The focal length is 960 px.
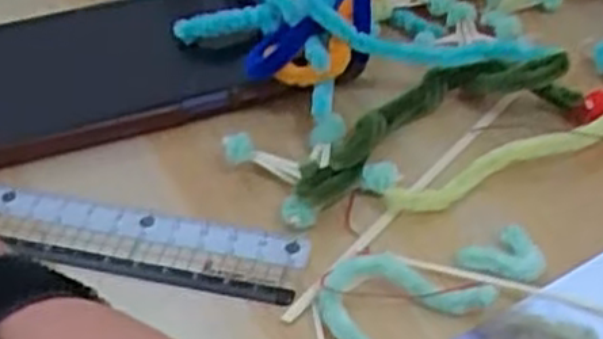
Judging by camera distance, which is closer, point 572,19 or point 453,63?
point 453,63

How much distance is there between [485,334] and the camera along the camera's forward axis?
27.2cm

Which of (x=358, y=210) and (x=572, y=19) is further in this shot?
(x=572, y=19)

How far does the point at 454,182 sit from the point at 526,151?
0.03 metres

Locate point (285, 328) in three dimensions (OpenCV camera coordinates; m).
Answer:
(-0.005, 0.048, 0.284)

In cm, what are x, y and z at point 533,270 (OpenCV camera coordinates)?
(7.2, 3.2, 29.7)

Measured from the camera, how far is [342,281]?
0.950 ft

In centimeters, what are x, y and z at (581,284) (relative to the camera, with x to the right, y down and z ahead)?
(8.5, 3.5, 28.8)

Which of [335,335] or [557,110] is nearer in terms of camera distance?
[335,335]

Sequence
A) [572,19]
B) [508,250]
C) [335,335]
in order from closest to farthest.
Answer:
[335,335] < [508,250] < [572,19]

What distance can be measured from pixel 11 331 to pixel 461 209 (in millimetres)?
176

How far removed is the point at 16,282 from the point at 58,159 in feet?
0.47

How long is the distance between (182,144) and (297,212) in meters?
0.06

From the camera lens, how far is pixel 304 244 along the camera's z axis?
0.31 meters

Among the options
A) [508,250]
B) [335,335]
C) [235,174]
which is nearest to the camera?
[335,335]

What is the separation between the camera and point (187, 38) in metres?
0.38

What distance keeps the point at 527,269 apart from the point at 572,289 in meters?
0.02

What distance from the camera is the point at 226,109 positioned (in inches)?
14.25

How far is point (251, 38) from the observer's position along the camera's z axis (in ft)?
1.25

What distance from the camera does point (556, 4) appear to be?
16.51 inches

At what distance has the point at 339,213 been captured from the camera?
1.042 ft

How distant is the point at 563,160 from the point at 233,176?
0.377 feet

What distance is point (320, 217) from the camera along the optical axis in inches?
12.41
